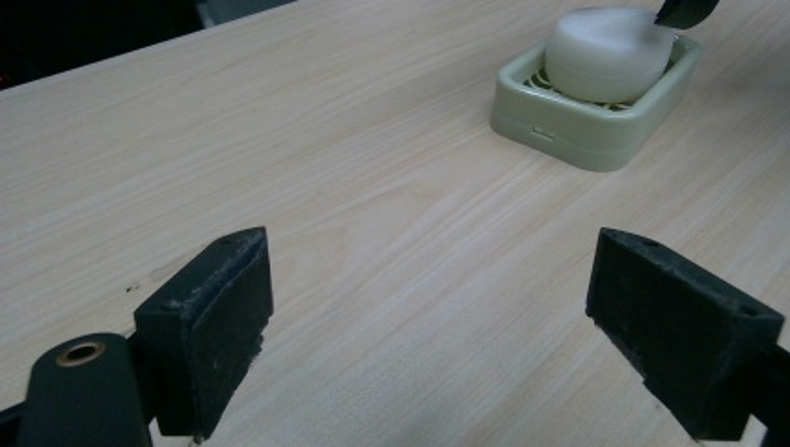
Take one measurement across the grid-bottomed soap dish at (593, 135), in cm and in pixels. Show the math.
Real span ≈ 11.9 cm
Edges: (492, 113), (679, 101)
Span in pixels = √((679 − 492)² + (113 − 101)²) = 187 px
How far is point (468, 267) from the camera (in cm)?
19.0
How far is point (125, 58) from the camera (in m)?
0.384
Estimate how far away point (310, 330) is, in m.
0.173
